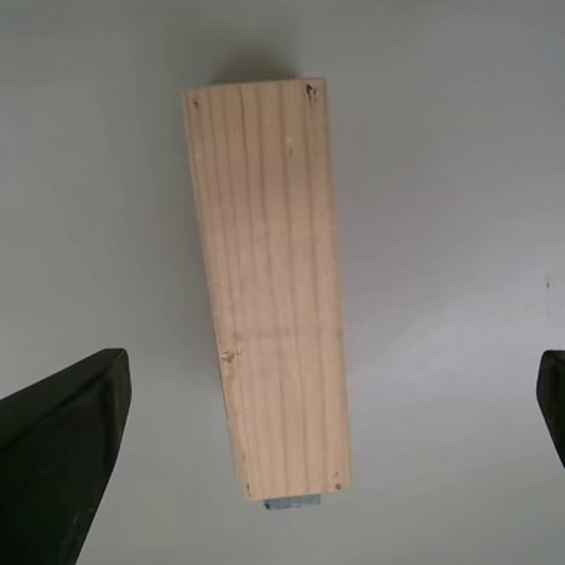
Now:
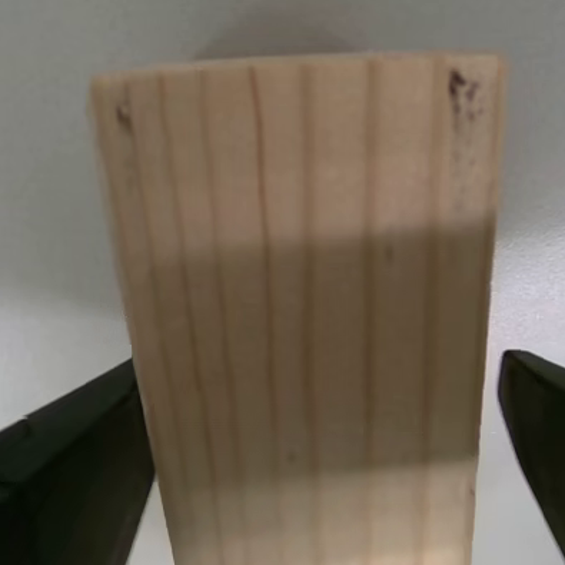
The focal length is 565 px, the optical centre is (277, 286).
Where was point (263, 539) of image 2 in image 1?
[247, 284]
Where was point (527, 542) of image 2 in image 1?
[421, 388]
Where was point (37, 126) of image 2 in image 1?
[125, 123]
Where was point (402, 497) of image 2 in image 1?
[305, 261]
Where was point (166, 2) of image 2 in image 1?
[195, 58]
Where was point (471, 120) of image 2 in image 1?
[315, 101]
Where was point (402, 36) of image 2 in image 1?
[318, 73]
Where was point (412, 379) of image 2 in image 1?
[304, 204]
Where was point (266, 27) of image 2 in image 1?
[247, 70]
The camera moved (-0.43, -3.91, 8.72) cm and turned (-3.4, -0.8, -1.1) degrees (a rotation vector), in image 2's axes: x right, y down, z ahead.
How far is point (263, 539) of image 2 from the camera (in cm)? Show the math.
In image 1: (247, 284)
Lens distortion: small
With the camera's turn undone = (247, 284) rotated by (3.4, 0.8, 1.1) degrees = (255, 250)
Parallax in y = 250 - 539 = -289 px
Pixels from centre = 250 - 286 = -36 px
Depth = (focal length * move down - pixels from centre * move ahead) / parallax = (565 * (-3.91) - (-36) * 8.72) / (-289) = (-2209.15 - (-313.92)) / (-289) = -1895.23 / (-289) = 6.6 cm
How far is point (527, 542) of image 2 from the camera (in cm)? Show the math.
In image 1: (421, 388)
Lens distortion: small
With the camera's turn undone = (421, 388) rotated by (3.4, 0.8, 1.1) degrees = (426, 357)
Parallax in y = 357 - 542 = -185 px
Pixels from centre = 357 - 286 = 71 px
Depth = (focal length * move down - pixels from centre * move ahead) / parallax = (565 * (-3.91) - 71 * 8.72) / (-185) = (-2209.15 - 619.12) / (-185) = -2828.27 / (-185) = 15.3 cm
